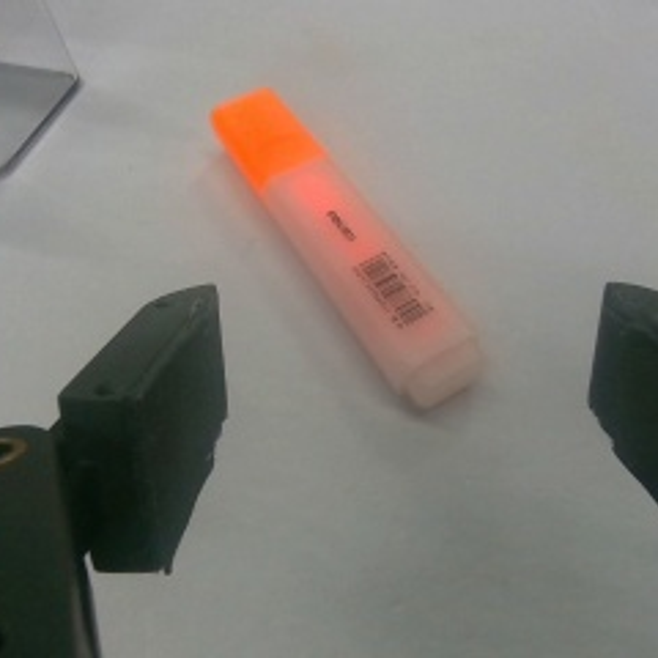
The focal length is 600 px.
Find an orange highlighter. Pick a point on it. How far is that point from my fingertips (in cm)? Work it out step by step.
Where the fingertips would meet: at (413, 363), depth ≈ 11.2 cm
Orange highlighter: at (349, 248), depth ≈ 16.0 cm
Ahead = object depth - fingertip depth = 16.0 - 11.2 = 4.8 cm
Right of the fingertips ≈ -1.3 cm
Down from the fingertips ≈ -2.8 cm
Distance = √(ahead² + right² + down²) = √(4.8² + (-1.3)² + (-2.8)²) = 5.7 cm
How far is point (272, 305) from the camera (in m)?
0.169
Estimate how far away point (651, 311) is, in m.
0.085
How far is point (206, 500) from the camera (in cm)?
13.9
